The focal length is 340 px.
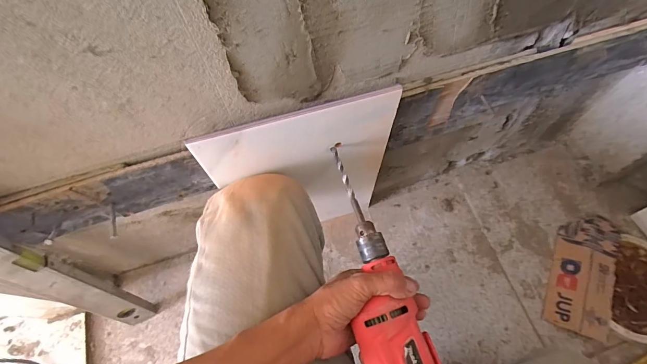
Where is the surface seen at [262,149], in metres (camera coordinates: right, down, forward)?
(-0.075, -0.040, 0.420)

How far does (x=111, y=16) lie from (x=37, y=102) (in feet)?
0.366

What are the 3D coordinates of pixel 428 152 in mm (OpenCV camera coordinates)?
(193, -54, 631)

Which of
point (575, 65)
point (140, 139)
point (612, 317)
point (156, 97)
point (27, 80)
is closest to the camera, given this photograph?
point (27, 80)

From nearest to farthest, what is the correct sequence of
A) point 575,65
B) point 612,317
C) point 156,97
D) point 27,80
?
point 27,80 < point 156,97 < point 575,65 < point 612,317

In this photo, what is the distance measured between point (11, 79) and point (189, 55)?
0.134 m

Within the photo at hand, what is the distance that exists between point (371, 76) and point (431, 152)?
28.2cm

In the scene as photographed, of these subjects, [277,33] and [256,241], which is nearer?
[277,33]

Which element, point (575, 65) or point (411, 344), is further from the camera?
point (575, 65)

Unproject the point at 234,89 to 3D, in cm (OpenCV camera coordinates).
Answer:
(-9.2, -9.5, 35.3)

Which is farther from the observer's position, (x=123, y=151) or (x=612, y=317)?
(x=612, y=317)

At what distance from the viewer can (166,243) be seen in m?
0.645

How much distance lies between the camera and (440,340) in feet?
2.070

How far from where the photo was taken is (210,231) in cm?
41.2

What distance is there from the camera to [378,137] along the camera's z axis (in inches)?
18.63

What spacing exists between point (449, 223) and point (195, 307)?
1.785 feet

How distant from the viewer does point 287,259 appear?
0.392 m

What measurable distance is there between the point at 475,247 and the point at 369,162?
1.113 feet

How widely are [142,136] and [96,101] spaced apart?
6.3cm

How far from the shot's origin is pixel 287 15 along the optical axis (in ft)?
0.969

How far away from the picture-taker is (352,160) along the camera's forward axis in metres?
0.511

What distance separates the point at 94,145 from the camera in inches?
14.11

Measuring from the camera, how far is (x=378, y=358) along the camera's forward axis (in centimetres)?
34.1
